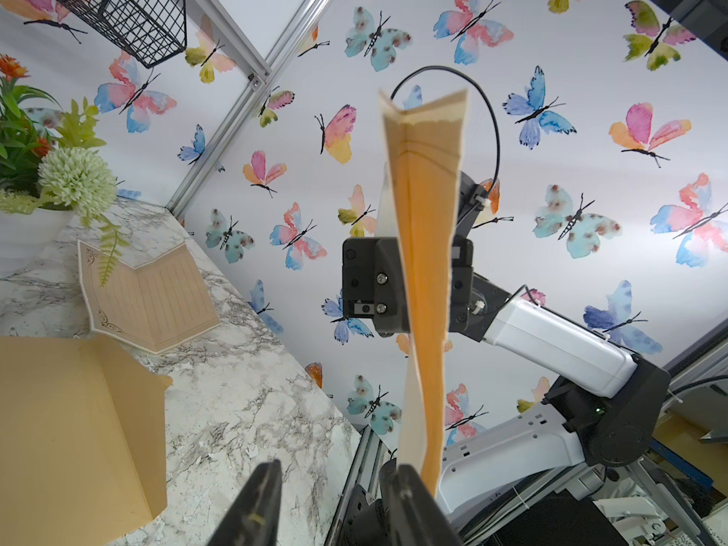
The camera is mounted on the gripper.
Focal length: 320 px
Wrist camera view: which way, up or down, to aim the gripper at the potted plant at <15, 160>? up
sideways offset the potted plant at <15, 160> vs gripper
Measure in meters. left 0.311 m
